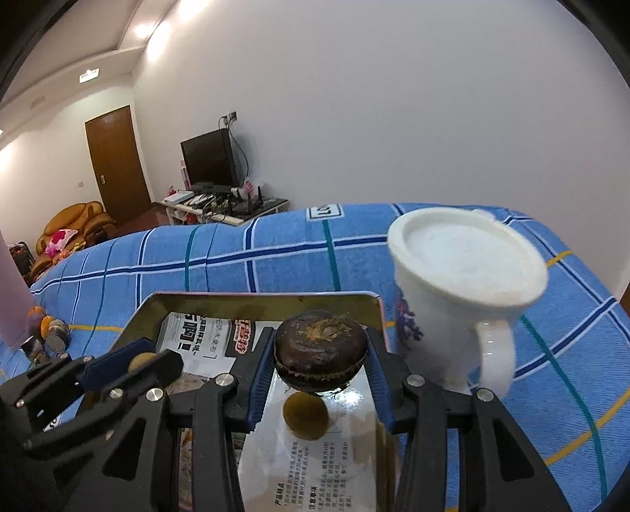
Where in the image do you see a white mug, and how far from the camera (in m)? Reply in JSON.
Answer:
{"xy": [465, 284], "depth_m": 0.092}

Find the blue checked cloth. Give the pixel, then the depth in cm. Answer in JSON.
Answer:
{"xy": [236, 260], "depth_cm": 22.7}

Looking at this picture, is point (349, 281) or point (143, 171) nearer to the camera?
point (349, 281)

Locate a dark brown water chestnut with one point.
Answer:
(320, 351)

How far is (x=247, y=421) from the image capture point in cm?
6.4

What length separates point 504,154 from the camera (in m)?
0.64

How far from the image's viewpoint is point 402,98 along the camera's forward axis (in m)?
0.78

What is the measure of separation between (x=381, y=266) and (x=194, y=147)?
2045mm

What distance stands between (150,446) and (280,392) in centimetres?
11.8

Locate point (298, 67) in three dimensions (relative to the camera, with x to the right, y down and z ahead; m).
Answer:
(-0.101, -1.085, 0.942)

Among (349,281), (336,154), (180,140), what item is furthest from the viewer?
(180,140)

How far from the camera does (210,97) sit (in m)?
1.42

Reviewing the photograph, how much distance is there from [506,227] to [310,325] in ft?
0.47

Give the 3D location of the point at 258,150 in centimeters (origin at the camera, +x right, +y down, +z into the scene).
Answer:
(-39.7, -80.8, 143.7)

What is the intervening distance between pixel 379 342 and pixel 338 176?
122.2 centimetres

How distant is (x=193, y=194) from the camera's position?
6.297 ft

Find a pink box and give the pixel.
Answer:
(12,292)

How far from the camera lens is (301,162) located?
1.29 meters

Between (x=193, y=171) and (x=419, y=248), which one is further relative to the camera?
(x=193, y=171)

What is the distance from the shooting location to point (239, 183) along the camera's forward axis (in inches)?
63.82

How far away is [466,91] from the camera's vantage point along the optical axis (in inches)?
23.40
